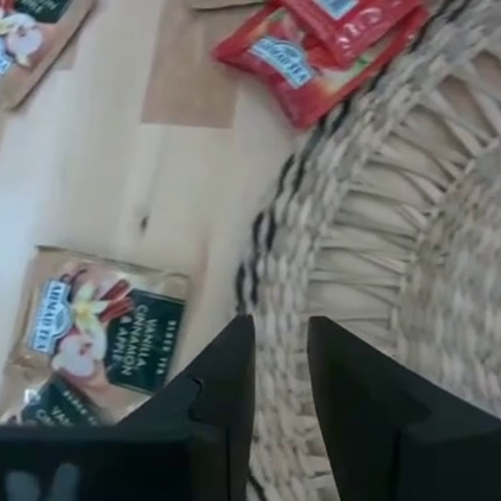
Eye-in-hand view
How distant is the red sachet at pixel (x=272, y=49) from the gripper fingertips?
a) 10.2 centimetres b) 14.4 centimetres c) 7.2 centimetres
b
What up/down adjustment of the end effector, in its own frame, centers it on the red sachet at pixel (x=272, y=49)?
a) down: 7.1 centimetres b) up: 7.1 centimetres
b
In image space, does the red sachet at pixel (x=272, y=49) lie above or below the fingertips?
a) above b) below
a
